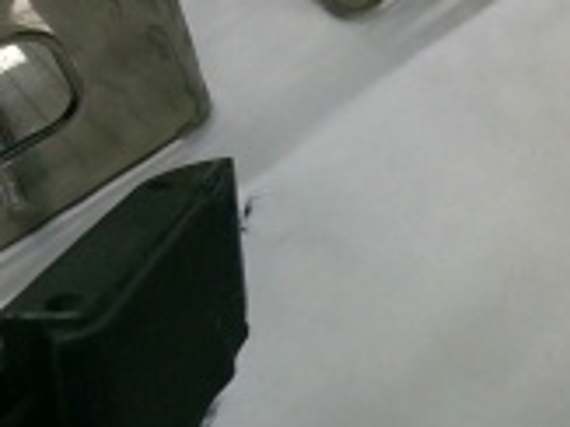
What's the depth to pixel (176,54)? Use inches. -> 8.2in.
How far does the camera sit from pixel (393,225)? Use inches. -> 8.1in.
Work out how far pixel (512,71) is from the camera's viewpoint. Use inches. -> 9.0in.
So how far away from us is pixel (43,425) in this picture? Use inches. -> 2.9in.
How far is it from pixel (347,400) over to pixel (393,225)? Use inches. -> 1.9in.
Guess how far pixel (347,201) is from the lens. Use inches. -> 8.4in.
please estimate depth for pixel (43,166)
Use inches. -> 8.2in.
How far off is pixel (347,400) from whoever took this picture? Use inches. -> 7.2in.
